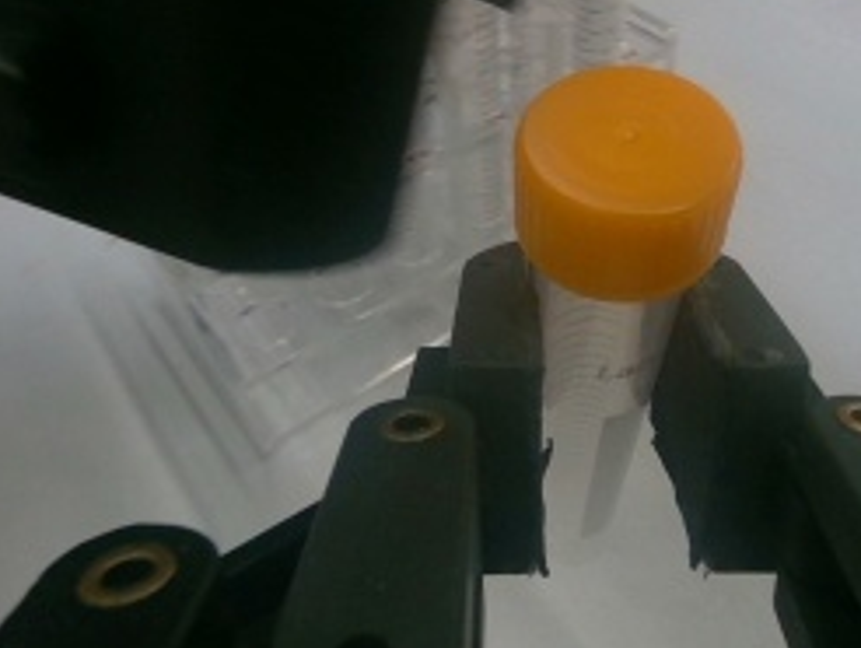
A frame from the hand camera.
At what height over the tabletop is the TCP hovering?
around 3.9 inches
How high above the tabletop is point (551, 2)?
around 3.4 inches
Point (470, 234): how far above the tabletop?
around 1.2 inches
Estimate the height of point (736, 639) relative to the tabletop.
around 0.0 inches
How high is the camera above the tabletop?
around 7.4 inches
